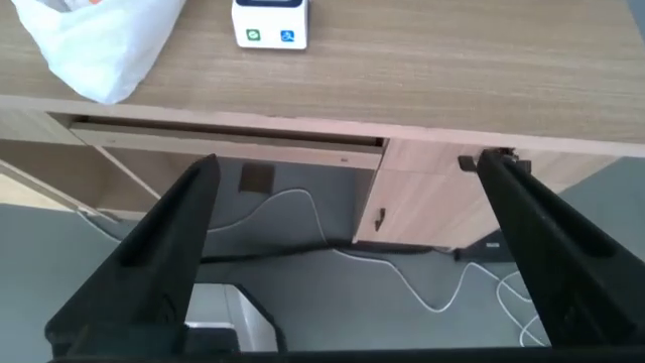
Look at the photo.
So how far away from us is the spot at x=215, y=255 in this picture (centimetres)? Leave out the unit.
101.9
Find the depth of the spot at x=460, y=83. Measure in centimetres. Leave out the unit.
42.6
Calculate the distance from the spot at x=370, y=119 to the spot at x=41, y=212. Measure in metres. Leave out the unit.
1.205
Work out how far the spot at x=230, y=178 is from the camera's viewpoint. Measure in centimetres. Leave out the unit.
113.3
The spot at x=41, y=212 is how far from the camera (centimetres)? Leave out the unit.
107.6
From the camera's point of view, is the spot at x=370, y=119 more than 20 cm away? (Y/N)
Y
